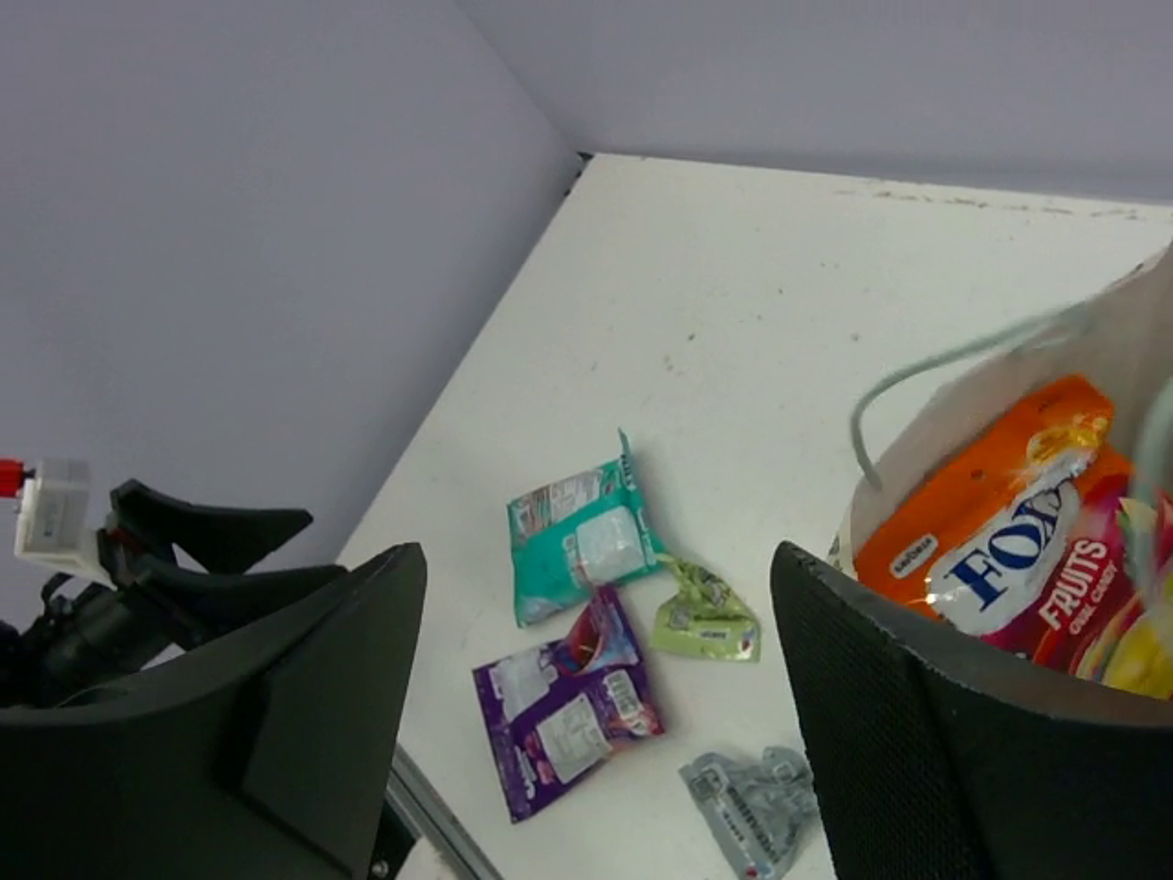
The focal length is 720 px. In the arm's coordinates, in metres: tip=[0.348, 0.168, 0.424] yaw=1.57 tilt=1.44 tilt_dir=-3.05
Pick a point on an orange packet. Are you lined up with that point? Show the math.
Orange packet: pixel (990, 523)
Going straight down, the gripper lands at: (964, 764)
Gap right in the picture ≈ 0.059 m
Gap up in the picture ≈ 0.088 m
Picture right, in the arm's axes = (cos(yaw), sin(yaw)) = (cos(1.57), sin(1.57)) = (0.001, 1.000)
Picture up, in the arm's axes = (-sin(yaw), cos(yaw)) = (-1.000, 0.001)
Move = gap right · picture right + gap up · picture up = 0.059 · (0.001, 1.000) + 0.088 · (-1.000, 0.001) = (-0.088, 0.059) m
Goal = tip + move = (0.348, 0.168) + (-0.088, 0.059) = (0.260, 0.227) m
Distance to move = √((-0.088)² + 0.059²) = 0.106 m
Lined up (within 0.02 m)? 0.106 ≥ 0.02, so no
